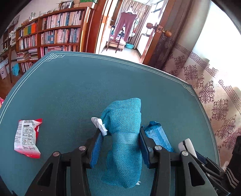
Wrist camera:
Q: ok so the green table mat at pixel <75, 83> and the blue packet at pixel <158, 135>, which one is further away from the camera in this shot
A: The green table mat
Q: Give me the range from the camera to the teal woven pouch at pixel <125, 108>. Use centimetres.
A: About 10.6 cm
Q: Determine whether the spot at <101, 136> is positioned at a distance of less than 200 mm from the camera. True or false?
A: True
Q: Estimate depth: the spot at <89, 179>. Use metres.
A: About 0.098 m
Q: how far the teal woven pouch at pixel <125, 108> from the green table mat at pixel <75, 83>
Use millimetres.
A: About 163 mm
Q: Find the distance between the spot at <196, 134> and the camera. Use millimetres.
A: About 208 mm
